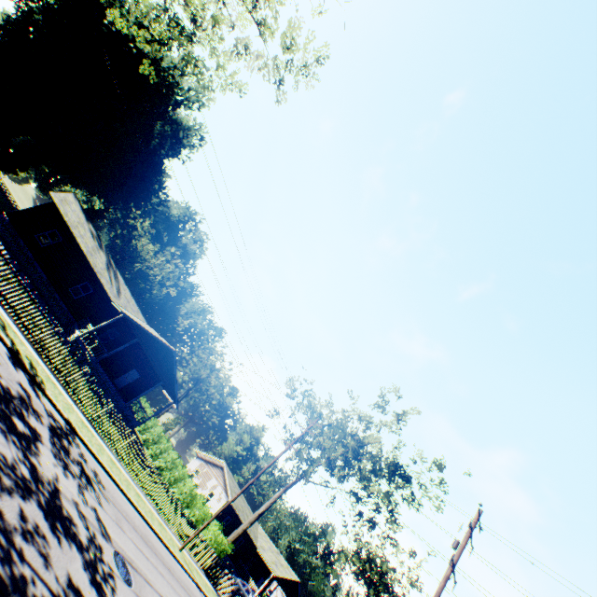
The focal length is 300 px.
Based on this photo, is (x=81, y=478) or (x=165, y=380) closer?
(x=81, y=478)

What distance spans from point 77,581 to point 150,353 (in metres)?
22.8

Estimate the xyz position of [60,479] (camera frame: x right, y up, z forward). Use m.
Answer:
(-6.71, -5.11, 8.41)

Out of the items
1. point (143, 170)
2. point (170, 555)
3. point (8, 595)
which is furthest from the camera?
point (143, 170)

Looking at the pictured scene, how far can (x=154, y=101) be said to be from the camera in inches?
1909

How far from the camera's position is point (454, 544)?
13.3 m

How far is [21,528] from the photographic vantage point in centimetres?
564

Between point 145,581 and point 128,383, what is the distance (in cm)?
2473

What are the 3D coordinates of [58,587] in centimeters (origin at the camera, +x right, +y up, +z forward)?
(-454, -546, 564)

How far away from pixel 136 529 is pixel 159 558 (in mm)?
2155

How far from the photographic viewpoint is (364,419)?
2883 cm

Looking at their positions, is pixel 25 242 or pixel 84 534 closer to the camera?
pixel 84 534

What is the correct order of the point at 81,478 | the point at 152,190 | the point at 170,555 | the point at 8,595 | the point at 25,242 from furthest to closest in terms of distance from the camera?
the point at 152,190 → the point at 25,242 → the point at 170,555 → the point at 81,478 → the point at 8,595

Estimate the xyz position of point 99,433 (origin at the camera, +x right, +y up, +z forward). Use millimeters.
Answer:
(-10576, -7158, 15852)

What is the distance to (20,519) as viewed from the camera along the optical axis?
5750mm

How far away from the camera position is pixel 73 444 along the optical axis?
444 inches

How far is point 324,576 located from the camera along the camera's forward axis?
7612 centimetres

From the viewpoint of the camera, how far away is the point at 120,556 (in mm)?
9320

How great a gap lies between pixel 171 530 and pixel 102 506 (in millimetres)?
11698

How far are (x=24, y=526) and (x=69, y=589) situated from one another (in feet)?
5.14

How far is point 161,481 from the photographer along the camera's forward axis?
61.6 ft

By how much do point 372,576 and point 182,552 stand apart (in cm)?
4342

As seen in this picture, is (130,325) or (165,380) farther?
(165,380)
